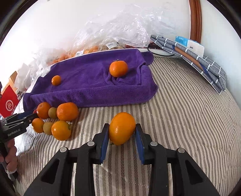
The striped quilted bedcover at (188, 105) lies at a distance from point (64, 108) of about 22.1 centimetres.
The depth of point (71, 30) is 32.8 centimetres.
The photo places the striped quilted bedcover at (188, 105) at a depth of 14.5 centimetres.
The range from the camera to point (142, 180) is 7.9 centimetres.
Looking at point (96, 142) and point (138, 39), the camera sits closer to point (96, 142).
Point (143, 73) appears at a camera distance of 16.9 centimetres.
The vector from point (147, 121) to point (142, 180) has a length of 8.6 centimetres.
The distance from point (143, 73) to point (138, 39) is 20.6 centimetres.
